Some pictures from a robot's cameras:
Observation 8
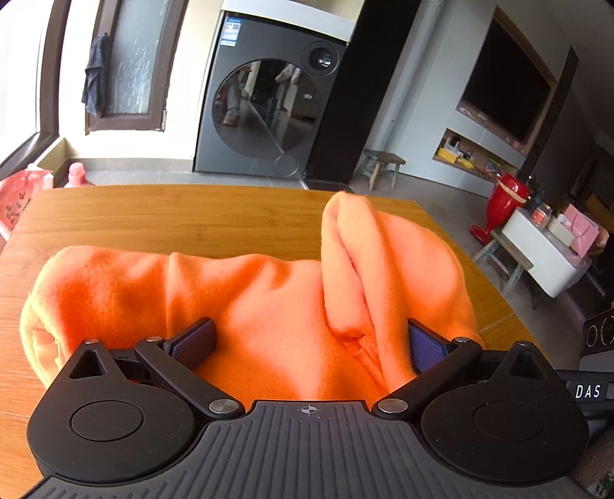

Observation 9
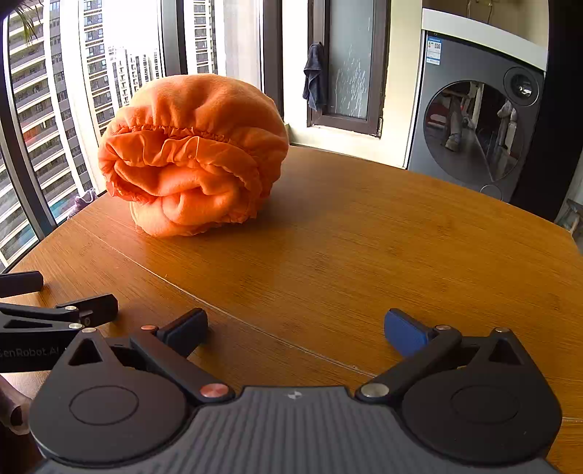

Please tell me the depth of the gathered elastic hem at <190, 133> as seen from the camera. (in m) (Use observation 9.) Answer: roughly 0.2 metres
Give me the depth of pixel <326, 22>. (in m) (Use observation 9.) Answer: roughly 1.1 metres
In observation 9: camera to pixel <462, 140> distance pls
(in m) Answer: roughly 1.1 metres
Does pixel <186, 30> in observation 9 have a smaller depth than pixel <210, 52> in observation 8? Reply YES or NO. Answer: YES
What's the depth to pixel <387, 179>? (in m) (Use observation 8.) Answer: roughly 2.1 metres
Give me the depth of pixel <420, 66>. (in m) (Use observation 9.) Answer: roughly 1.0 metres
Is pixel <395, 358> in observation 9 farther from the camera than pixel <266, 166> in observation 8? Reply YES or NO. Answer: NO
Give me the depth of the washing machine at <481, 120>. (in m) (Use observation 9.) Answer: roughly 1.0 metres
